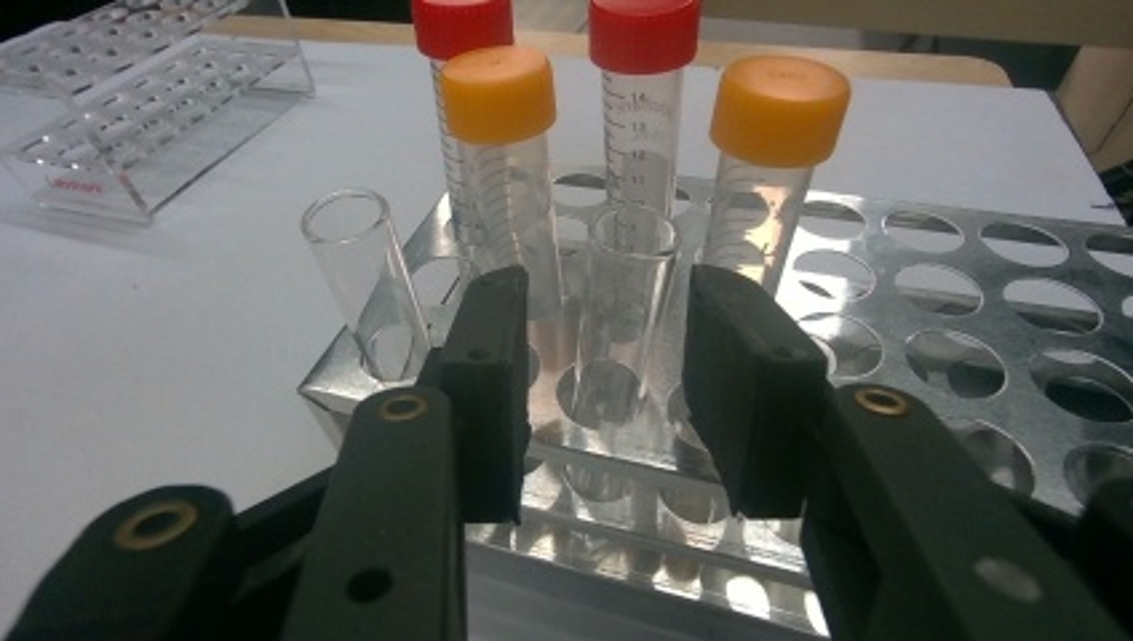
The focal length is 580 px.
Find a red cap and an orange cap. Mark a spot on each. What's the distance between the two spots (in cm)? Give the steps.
Red cap: pixel (642, 30), depth ≈ 10.5 cm
Orange cap: pixel (784, 94), depth ≈ 8.9 cm
Difference in the image plane ≈ 2.7 cm
Depth difference = 10.5 - 8.9 = 1.6 cm
Distance = sqrt(difference in the image plane^2 + depth difference^2) = sqrt(2.7^2 + 1.6^2) = 3.1 cm
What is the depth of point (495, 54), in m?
0.107
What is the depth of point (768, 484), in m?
0.077
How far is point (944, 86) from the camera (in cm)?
36.3
